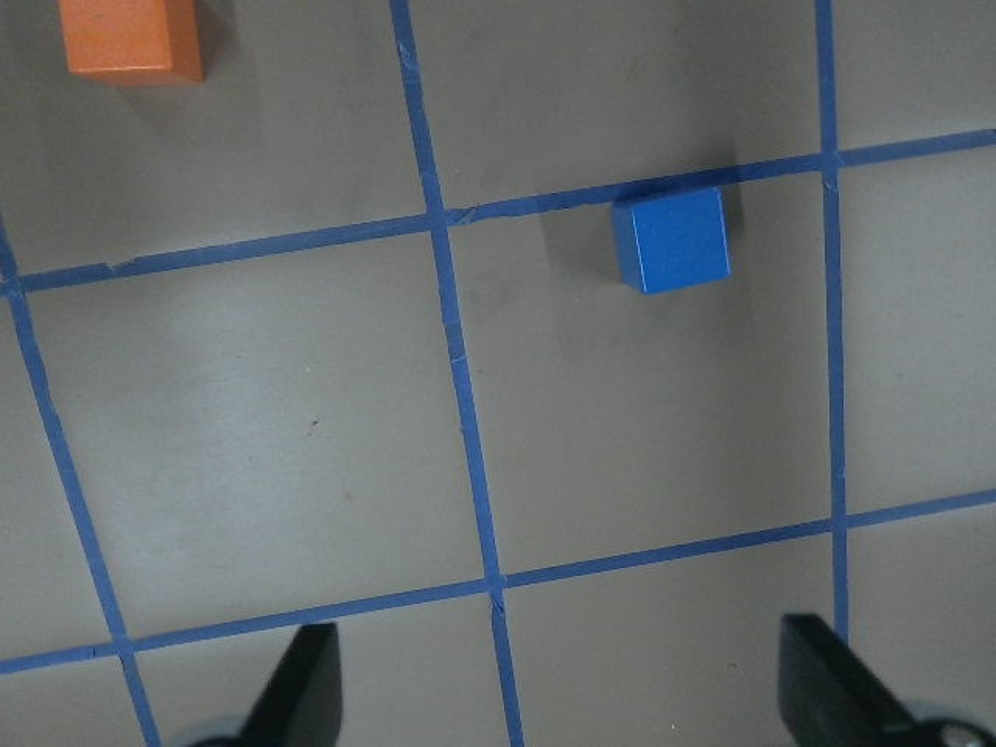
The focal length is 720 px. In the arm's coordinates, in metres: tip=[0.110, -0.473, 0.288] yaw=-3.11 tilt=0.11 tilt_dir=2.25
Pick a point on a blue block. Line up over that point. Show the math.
Blue block: pixel (673, 234)
Spot straight below the gripper: (491, 385)
Gap right in the picture ~ 0.096 m
Gap up in the picture ~ 0.090 m
Picture right, in the arm's axes = (cos(yaw), sin(yaw)) = (cos(-3.11), sin(-3.11)) = (-1.000, -0.032)
Picture up, in the arm's axes = (-sin(yaw), cos(yaw)) = (0.032, -1.000)
Move = gap right * picture right + gap up * picture up = 0.096 * (-1.000, -0.032) + 0.090 * (0.032, -1.000) = (-0.093, -0.093) m
Goal = tip + move = (0.110, -0.473) + (-0.093, -0.093) = (0.017, -0.566) m
Distance to move = sqrt((-0.093)**2 + (-0.093)**2) = 0.132 m
Already lined up (within 0.02 m)? 0.132 >= 0.02, so no
